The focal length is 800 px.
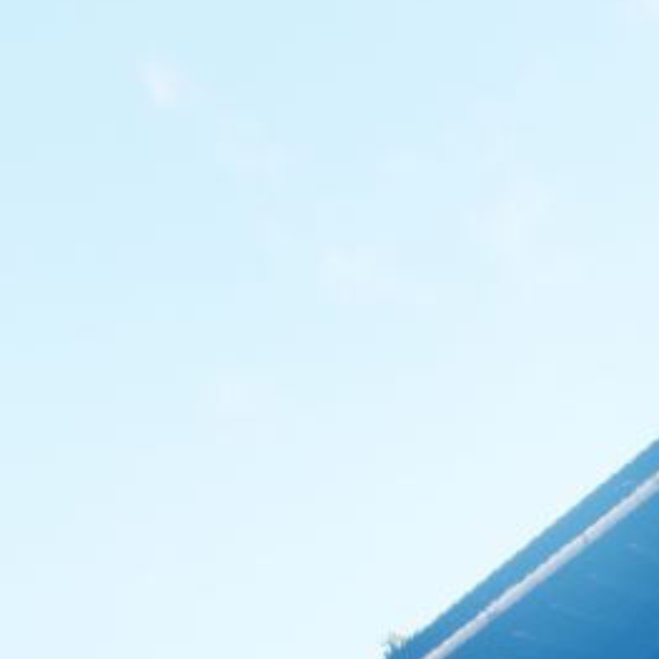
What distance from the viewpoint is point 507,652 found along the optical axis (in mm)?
3681

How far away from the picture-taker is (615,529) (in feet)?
9.59

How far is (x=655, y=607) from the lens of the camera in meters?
3.77

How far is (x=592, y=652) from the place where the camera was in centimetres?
394

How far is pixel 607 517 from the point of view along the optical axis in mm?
2937

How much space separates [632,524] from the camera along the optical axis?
2.93 m

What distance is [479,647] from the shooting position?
3.29 metres

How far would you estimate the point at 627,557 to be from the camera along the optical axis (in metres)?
3.35

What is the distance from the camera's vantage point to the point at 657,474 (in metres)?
2.84
